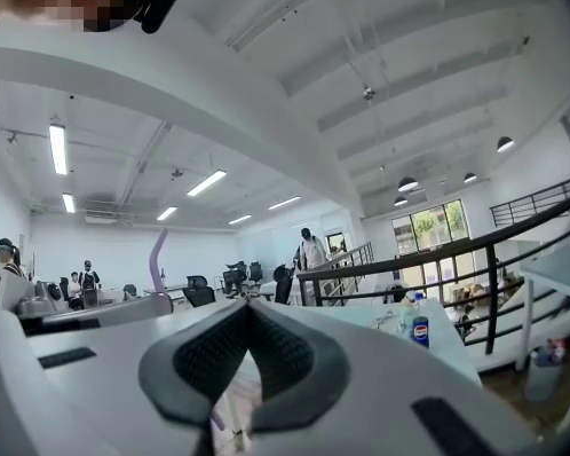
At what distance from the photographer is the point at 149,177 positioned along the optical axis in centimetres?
363.9

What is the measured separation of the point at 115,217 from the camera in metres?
3.905

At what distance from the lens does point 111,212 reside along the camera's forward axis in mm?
3752

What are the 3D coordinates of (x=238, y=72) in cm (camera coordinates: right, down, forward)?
(-43.4, -166.1, 140.4)

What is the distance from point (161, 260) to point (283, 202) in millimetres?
4920

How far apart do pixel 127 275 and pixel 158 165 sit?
4051 mm

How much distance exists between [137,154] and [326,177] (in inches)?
148.08

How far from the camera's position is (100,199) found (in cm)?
343.7

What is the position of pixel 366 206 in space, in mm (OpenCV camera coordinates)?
(3475, -858, 7137)

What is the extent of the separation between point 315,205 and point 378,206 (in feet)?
9.173

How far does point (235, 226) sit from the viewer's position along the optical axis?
7126 millimetres

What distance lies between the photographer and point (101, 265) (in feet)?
12.062

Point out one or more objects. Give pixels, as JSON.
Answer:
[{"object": "straw", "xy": [155, 260]}]

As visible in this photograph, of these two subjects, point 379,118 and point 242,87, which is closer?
point 242,87

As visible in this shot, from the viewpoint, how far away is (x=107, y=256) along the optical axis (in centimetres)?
387.2

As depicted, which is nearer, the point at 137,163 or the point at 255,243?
the point at 137,163

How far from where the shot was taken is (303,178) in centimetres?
240.3
